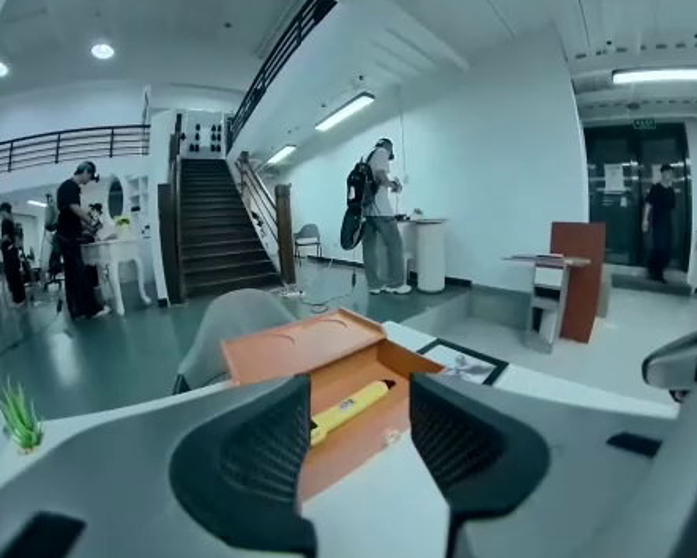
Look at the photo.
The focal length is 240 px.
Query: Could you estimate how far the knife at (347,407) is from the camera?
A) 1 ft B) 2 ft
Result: A
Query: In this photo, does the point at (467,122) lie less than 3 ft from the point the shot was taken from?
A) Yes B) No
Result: B
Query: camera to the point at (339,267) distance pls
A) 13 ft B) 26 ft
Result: A
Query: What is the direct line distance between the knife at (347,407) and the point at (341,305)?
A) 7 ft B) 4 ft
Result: A
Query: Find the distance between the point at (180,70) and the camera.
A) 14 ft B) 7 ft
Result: A
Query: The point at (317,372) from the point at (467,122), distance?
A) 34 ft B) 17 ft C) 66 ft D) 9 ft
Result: D
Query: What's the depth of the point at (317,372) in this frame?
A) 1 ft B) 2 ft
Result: A
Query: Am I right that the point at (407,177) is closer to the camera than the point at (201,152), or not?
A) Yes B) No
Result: A
